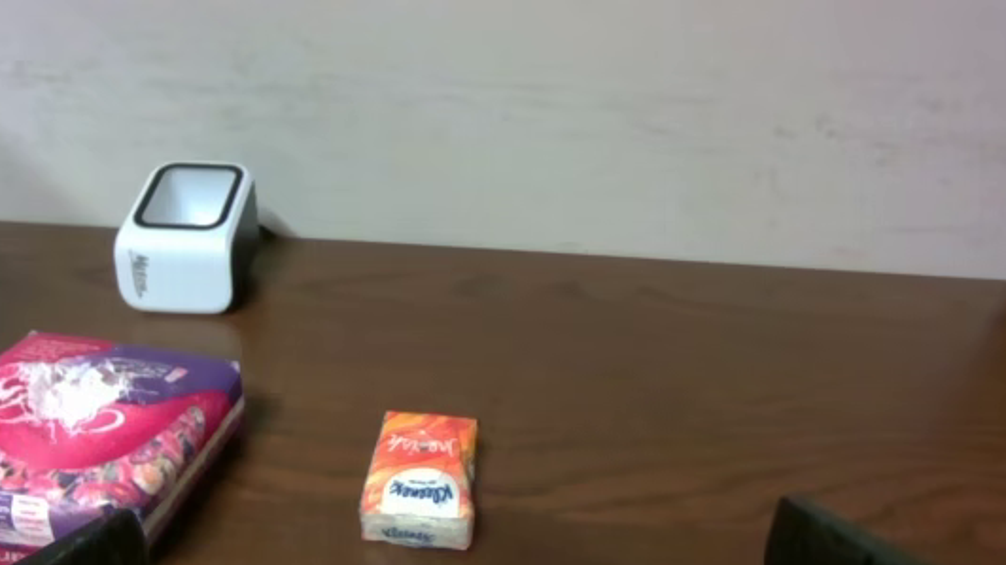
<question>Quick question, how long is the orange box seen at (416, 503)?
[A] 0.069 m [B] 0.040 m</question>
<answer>[A] 0.069 m</answer>
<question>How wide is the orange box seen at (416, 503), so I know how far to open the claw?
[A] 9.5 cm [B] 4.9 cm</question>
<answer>[B] 4.9 cm</answer>
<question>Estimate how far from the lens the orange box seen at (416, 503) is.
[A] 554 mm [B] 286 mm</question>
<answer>[B] 286 mm</answer>
